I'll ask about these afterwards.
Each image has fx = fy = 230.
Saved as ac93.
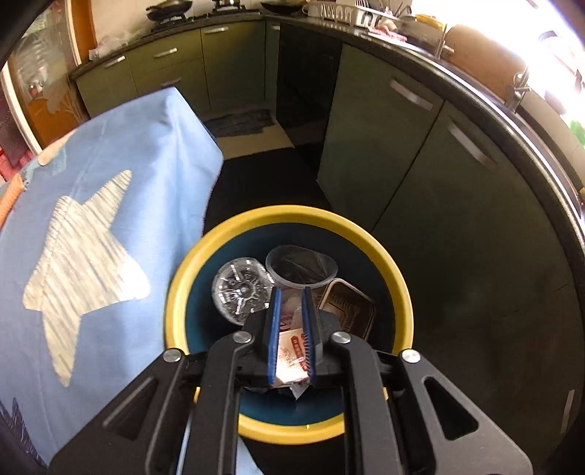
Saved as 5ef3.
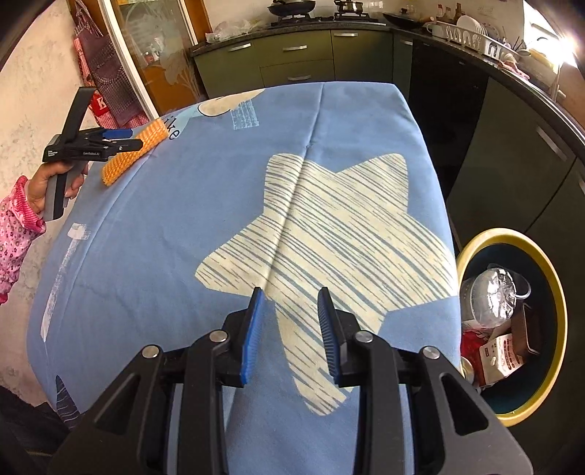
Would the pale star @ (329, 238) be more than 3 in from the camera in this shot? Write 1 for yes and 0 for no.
1
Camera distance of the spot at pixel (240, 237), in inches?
7.1 in
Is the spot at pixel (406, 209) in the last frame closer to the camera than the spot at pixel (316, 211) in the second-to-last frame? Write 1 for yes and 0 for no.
1
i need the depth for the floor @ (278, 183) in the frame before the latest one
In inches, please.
44.3 in
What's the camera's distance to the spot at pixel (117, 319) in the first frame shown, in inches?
4.9 in
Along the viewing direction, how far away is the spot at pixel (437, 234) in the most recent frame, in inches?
6.0 in
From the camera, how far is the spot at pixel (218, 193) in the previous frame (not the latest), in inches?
42.9 in
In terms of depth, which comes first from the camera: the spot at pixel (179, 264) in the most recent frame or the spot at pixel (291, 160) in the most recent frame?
The spot at pixel (179, 264) in the most recent frame
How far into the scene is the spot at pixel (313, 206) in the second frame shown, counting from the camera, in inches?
7.3 in
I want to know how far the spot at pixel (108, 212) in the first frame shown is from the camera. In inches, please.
6.8 in
